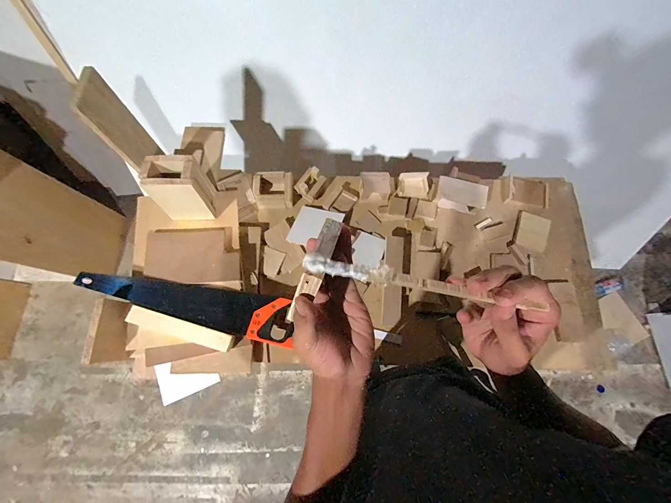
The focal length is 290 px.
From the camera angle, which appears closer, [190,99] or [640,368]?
[190,99]

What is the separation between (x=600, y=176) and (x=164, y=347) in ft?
6.29

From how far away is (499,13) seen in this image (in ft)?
3.02

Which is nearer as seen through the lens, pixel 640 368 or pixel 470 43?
pixel 470 43

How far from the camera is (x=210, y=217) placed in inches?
29.65

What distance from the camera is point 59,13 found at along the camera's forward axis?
83.8 cm

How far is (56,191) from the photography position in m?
1.30

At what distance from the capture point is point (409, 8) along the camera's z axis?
2.970 ft

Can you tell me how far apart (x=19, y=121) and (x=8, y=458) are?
164.0 centimetres

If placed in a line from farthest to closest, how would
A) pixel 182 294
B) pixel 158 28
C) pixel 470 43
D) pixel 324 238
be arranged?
pixel 470 43
pixel 158 28
pixel 182 294
pixel 324 238

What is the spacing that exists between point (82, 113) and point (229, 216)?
34.3cm

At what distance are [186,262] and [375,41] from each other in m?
0.91

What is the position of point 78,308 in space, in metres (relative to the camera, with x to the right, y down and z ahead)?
(-1.321, 0.292, 1.499)

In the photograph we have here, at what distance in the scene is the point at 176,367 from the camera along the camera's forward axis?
669 millimetres

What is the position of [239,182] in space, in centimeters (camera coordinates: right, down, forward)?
(-27.3, -19.7, 82.9)

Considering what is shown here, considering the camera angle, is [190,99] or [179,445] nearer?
[190,99]

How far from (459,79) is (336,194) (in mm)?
704

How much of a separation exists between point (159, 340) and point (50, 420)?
1.34 m

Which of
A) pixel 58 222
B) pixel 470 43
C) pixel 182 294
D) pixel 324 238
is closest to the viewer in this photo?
pixel 324 238

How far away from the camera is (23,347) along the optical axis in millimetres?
1468

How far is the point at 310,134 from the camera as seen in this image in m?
1.13

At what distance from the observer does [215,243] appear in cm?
74.3

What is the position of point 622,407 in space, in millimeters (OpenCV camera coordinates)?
(1312, 712, 1333)
